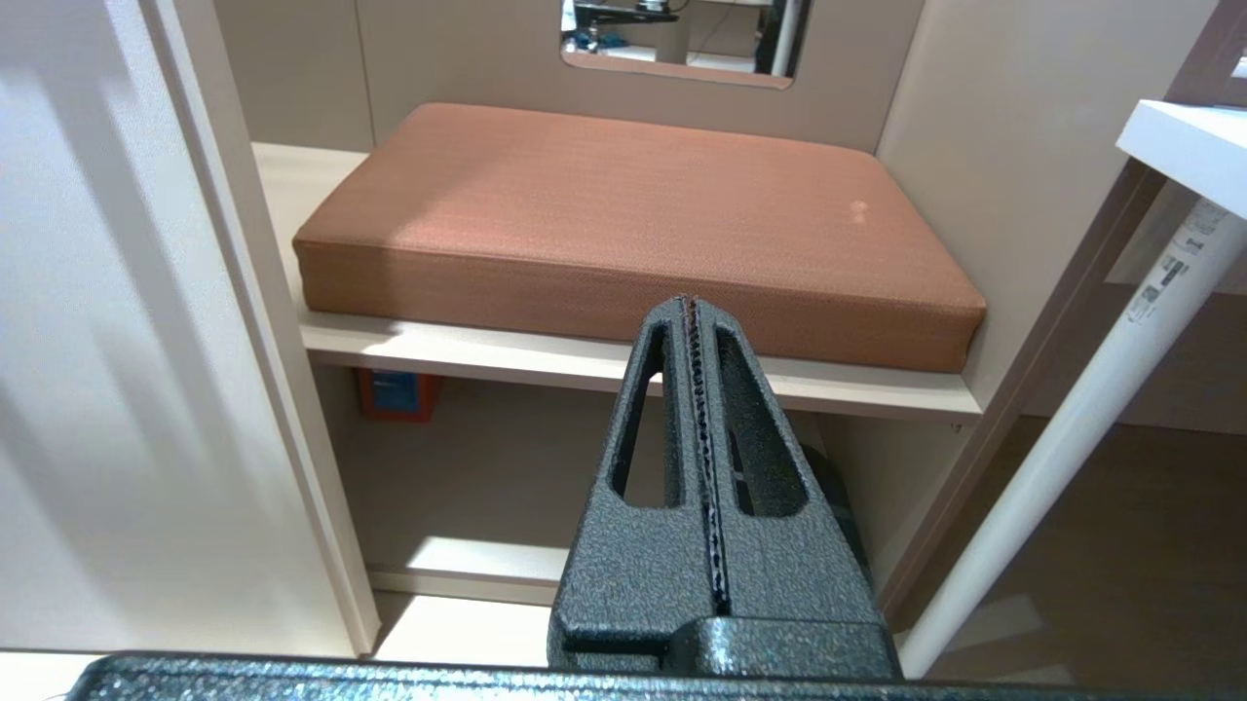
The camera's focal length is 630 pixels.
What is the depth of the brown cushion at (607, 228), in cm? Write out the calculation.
Actual size: about 66.0 cm
Edges: (325, 201), (955, 263)
Apparent size = sqrt((955 - 325)^2 + (263 - 201)^2) = 633 px
Distance = focal length * actual size / apparent size = 630 * 66.0 / 633 = 65.7 cm
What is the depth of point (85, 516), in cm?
60.4
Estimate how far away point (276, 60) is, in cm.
90.8
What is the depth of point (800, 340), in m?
0.627
